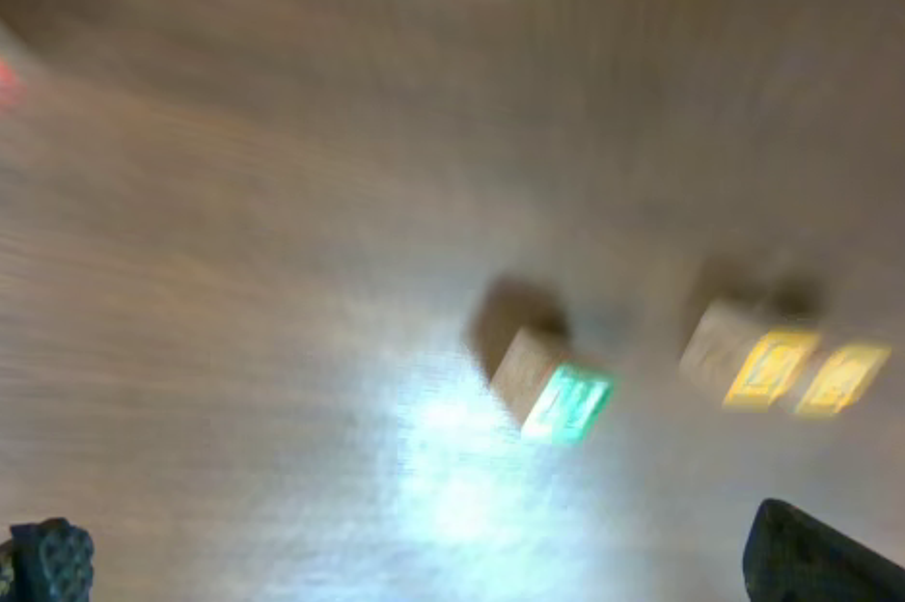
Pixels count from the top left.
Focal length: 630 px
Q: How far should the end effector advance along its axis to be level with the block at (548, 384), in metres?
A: 0.147
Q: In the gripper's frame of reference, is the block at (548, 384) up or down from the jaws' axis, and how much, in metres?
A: 0.059 down
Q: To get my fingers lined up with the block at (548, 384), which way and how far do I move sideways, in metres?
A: 0.061 to the right
